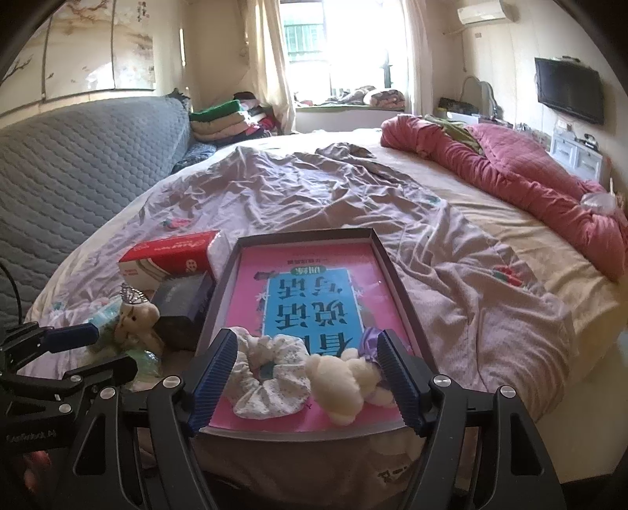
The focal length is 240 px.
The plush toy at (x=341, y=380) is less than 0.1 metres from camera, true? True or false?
false
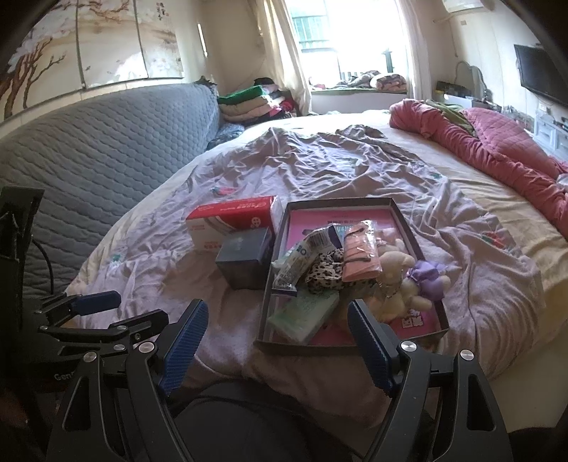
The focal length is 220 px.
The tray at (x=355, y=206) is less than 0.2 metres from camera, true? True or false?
false
